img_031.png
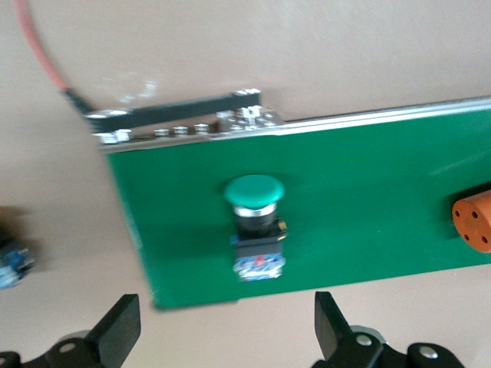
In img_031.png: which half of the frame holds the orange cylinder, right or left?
right

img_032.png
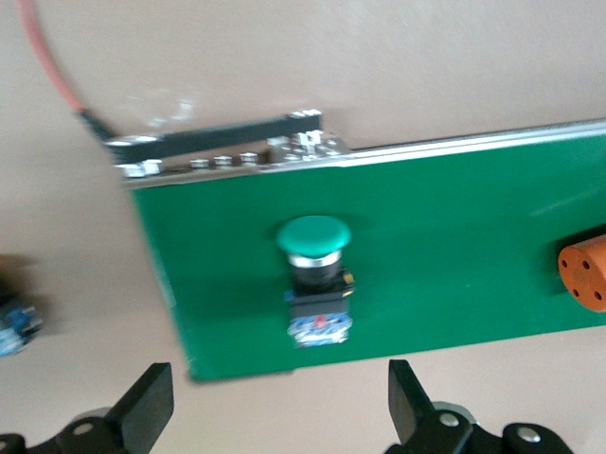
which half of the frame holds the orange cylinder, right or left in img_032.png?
right

